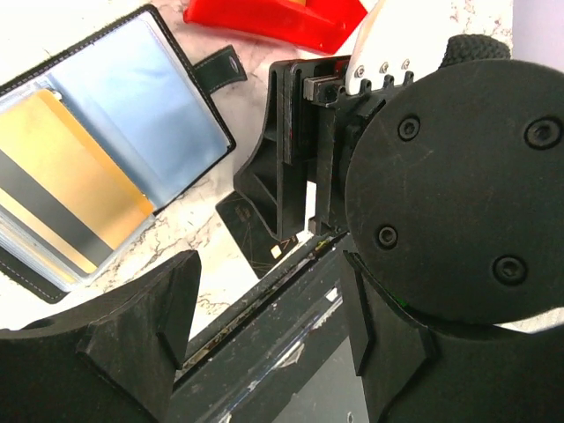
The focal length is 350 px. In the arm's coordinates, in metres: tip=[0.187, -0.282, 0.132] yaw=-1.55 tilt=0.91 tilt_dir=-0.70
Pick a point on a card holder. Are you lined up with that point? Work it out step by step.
Card holder: pixel (112, 128)
Spot straight below the gripper: (164, 212)
Gap right in the picture ≈ -0.029 m
Gap up in the picture ≈ 0.056 m
Picture right, in the arm's axes = (cos(yaw), sin(yaw)) = (cos(-1.55), sin(-1.55)) = (0.021, -1.000)
Picture up, in the arm's axes = (-sin(yaw), cos(yaw)) = (1.000, 0.021)
Move = gap right * picture right + gap up * picture up = -0.029 * (0.021, -1.000) + 0.056 * (1.000, 0.021) = (0.055, 0.030) m
Goal = tip + move = (0.187, -0.282) + (0.055, 0.030) = (0.242, -0.252) m
Distance to move = sqrt(0.055^2 + 0.030^2) = 0.063 m
Lined up (within 0.02 m)? 0.063 >= 0.02, so no
